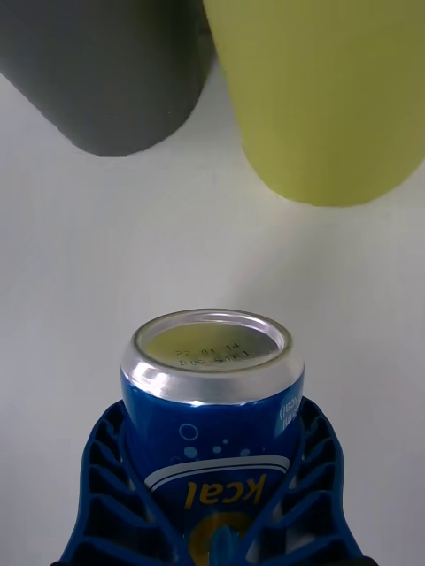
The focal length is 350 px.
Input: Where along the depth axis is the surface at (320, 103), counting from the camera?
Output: About 0.172 m.
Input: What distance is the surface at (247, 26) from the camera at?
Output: About 0.153 m.
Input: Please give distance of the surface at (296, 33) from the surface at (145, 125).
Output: About 0.192 m.
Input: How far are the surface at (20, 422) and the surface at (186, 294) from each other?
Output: About 0.170 m.
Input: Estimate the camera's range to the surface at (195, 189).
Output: About 0.320 m.
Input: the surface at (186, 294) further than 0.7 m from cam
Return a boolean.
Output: False
